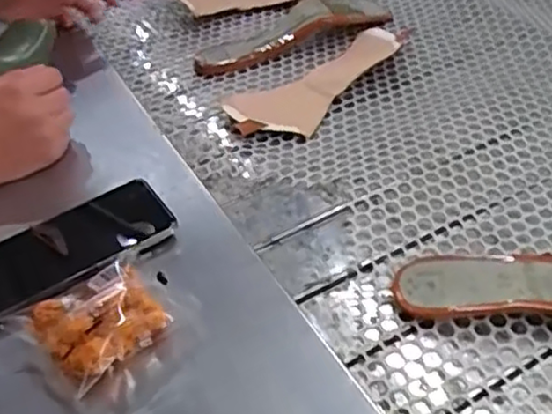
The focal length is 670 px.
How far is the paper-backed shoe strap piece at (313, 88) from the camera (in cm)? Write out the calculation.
Edges: (230, 120), (406, 35)
Physical span ≈ 21.2 cm
Span in pixels = √((406 − 230)² + (120 − 35)²) = 195 px
Distance = focal length × physical span ÷ span in pixels = 670 × 21.2 ÷ 195 = 72.8 cm
